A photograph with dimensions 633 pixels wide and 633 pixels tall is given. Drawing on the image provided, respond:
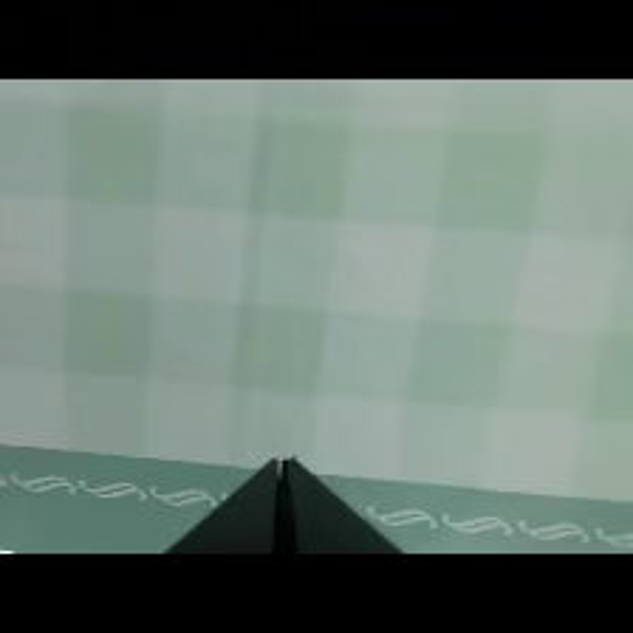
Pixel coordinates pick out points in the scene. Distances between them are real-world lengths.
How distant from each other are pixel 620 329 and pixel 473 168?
0.330 ft

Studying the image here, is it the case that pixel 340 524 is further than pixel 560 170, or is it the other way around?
pixel 560 170

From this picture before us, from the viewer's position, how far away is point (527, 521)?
32.1 cm

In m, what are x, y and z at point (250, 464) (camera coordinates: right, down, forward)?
(-0.012, 0.057, 0.323)

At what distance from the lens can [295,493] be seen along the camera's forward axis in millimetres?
166

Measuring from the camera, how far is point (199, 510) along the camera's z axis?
33.2 cm

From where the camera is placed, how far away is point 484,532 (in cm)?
32.3

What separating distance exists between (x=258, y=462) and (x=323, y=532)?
18.2cm

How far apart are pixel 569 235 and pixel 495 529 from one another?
145 millimetres

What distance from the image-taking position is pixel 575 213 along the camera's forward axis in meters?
0.285

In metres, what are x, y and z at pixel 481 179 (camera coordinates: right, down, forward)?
(0.090, -0.075, 0.282)

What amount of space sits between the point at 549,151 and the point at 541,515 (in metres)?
0.173

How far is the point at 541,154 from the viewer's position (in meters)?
0.280

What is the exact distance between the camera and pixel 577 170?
28.0cm

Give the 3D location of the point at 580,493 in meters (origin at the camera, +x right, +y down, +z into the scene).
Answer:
(0.149, 0.069, 0.316)

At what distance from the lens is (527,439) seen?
0.313m

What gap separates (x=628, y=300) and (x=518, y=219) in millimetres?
63

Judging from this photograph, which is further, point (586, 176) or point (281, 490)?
point (586, 176)

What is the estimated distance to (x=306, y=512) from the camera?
0.500 ft

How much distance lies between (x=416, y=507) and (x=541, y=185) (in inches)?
6.39

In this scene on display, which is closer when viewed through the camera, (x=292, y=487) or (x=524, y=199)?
(x=292, y=487)
